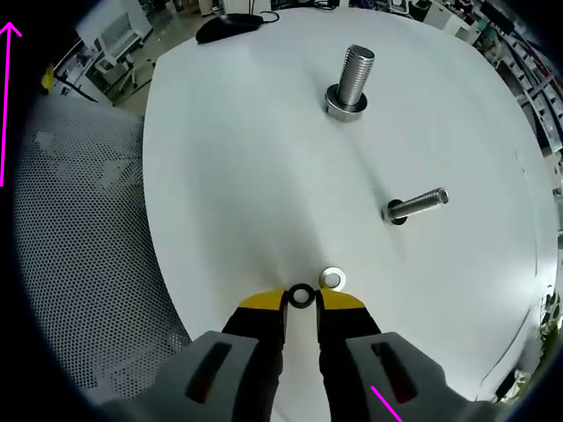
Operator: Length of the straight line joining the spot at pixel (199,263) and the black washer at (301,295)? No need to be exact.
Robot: 0.08m
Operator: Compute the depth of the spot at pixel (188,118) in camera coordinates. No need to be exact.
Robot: 0.15m
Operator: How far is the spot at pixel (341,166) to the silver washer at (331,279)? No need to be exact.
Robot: 0.09m
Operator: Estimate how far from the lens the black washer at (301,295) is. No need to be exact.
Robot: 0.12m
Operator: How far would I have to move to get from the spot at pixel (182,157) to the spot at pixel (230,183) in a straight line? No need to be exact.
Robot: 0.06m
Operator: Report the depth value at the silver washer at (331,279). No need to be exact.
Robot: 0.12m
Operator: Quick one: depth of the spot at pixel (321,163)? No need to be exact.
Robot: 0.14m
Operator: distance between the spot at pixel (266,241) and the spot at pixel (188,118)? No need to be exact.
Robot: 0.15m
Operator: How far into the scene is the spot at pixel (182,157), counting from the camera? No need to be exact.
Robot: 0.14m
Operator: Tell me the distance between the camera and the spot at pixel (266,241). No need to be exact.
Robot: 0.13m
